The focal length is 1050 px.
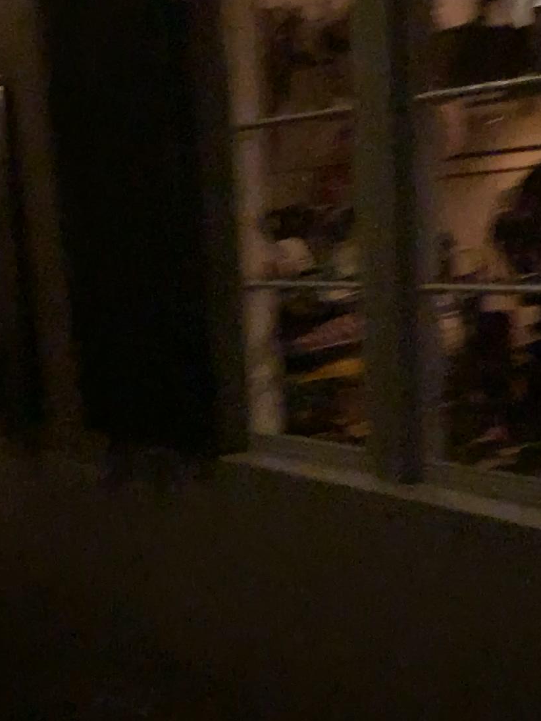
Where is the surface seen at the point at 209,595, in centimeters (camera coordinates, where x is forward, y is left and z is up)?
(346, 20, -77)

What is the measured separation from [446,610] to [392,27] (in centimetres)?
149

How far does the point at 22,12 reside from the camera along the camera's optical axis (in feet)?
13.4

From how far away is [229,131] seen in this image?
3185 millimetres

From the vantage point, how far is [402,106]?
2.69 meters

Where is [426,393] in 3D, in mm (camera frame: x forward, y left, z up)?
(2740, -410, -85)

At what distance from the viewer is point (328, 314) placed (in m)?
3.40

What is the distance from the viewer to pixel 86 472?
4114 millimetres

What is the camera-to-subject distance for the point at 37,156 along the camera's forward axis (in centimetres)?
418

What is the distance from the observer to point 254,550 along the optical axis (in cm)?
325

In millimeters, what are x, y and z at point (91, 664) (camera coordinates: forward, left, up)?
(3732, 632, -1074)

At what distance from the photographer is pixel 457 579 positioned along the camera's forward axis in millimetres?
2641

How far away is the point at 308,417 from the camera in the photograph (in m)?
3.47
